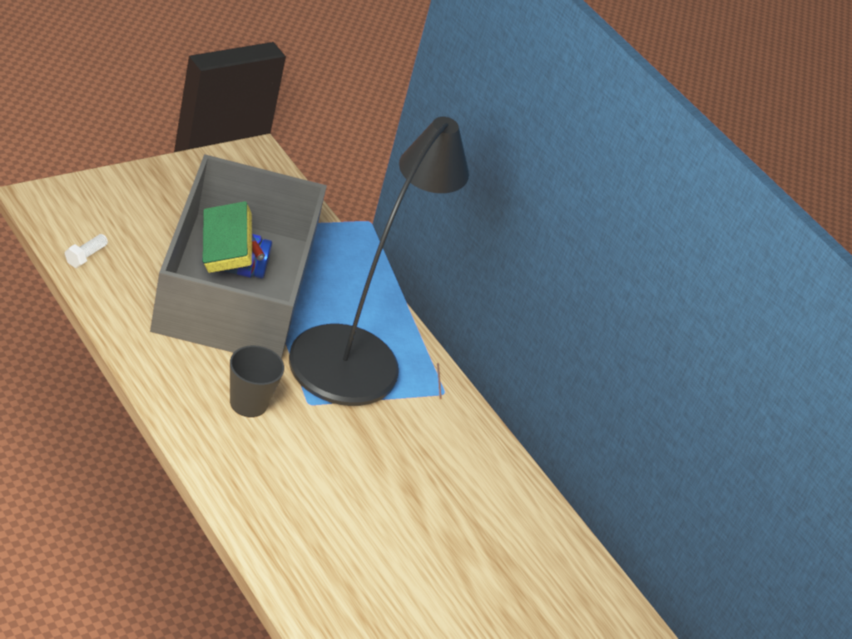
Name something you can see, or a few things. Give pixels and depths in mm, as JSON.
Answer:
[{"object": "bolt", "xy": [84, 250], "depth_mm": 2608}, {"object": "battery", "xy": [257, 249], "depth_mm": 2604}]

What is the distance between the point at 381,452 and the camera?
8.100 ft

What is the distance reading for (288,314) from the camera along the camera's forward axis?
8.158 ft

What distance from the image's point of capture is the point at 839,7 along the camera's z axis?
553.7 centimetres

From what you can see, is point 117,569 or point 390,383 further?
point 117,569

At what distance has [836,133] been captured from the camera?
195.62 inches

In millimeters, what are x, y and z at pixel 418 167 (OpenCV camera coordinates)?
(-11, -232, 2599)

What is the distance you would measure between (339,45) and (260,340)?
2.338 metres

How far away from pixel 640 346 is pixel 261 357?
2.089 feet

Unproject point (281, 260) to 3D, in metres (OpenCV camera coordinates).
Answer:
(-0.231, -0.094, 2.723)

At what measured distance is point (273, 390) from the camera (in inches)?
95.75

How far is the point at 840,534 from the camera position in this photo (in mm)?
2444

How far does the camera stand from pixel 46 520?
129.58 inches

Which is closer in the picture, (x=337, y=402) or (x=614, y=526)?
(x=337, y=402)

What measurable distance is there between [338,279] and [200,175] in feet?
0.905

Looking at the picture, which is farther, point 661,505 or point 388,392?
point 661,505

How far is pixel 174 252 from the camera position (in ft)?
8.312

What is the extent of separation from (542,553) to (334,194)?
1988 mm
